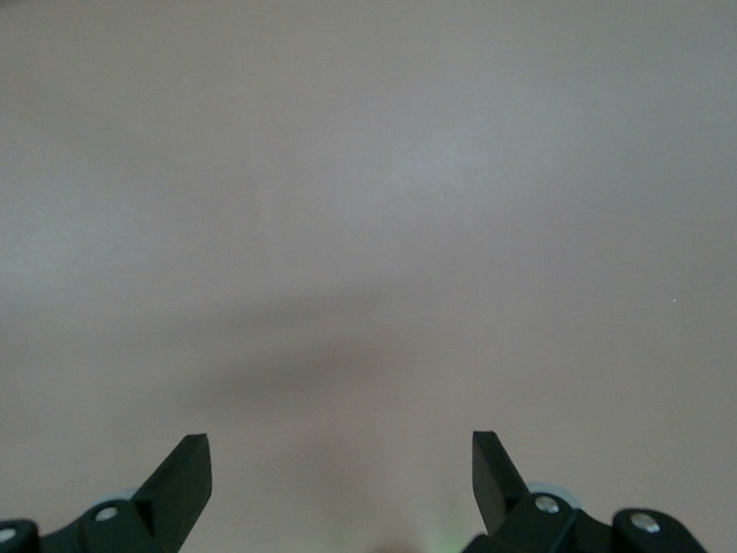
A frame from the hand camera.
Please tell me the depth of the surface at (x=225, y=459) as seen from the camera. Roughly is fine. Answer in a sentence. It's 68cm away.
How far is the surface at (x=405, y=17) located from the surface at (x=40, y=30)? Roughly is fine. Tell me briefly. Estimated: 50cm.
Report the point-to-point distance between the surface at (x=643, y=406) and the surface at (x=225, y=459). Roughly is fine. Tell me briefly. Looks like 64cm.
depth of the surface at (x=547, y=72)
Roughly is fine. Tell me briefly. About 60cm from the camera.
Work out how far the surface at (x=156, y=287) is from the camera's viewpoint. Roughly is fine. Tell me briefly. About 65cm from the camera.
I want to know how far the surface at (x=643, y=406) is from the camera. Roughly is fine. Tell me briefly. Looks like 66cm.
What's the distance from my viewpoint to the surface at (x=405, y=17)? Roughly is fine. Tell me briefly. Close to 59cm.
